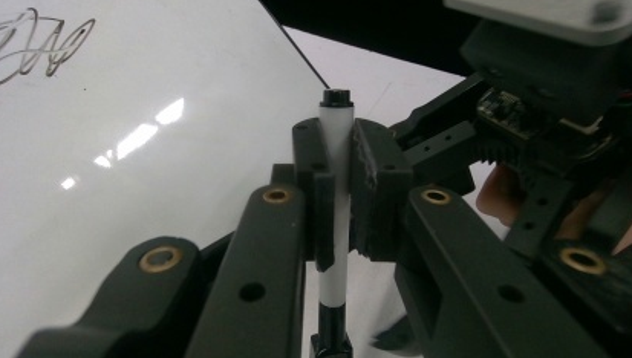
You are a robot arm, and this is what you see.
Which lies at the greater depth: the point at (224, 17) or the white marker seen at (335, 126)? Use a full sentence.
Given the point at (224, 17) and the white marker seen at (335, 126), the farther one from the lens is the point at (224, 17).
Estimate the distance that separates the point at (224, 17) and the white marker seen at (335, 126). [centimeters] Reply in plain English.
Straight-line distance, the point at (224, 17) to the white marker seen at (335, 126): 17.6cm.
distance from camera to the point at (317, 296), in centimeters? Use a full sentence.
From where the picture was taken, the point at (317, 296) is about 22.2cm away.
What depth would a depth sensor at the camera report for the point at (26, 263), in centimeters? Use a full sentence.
The distance between the lens and the point at (26, 263) is 13.8cm.
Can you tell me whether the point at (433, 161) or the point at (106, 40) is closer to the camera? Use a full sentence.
The nearer to the camera, of the point at (433, 161) and the point at (106, 40), is the point at (433, 161).
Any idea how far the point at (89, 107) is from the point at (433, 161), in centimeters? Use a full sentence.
The real-world distance between the point at (89, 107) and the point at (433, 161) is approximately 17.3cm.
